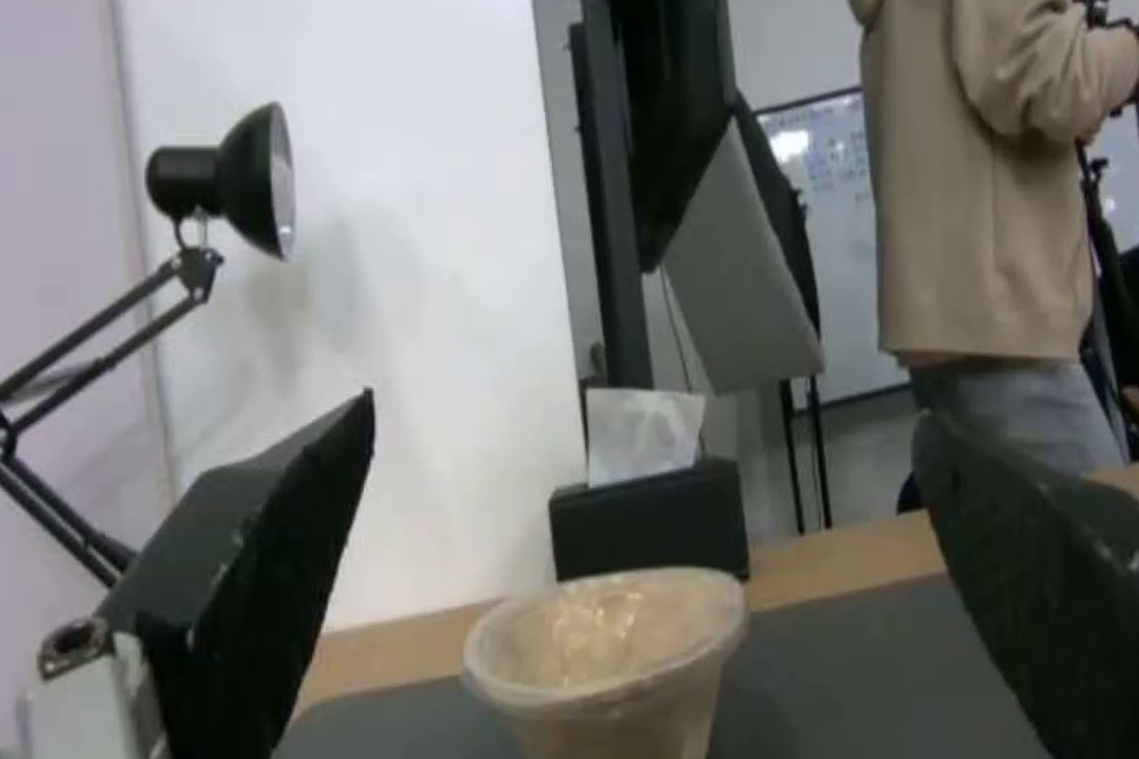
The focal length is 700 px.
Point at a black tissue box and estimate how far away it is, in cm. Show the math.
Pixel: (682, 518)
Endpoints: (551, 521), (744, 519)
Apparent size = √((744 - 551)² + (521 - 519)²) = 193 px
Physical size ≈ 19.4 cm
Depth = focal length · physical size / apparent size = 700 · 19.4 / 193 = 70.4 cm
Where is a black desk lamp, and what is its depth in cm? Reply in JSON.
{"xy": [240, 180], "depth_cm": 70.6}
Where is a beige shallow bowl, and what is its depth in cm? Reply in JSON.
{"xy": [610, 702], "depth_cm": 27.3}
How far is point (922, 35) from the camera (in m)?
1.261
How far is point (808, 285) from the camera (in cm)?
204.2
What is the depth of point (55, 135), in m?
0.870
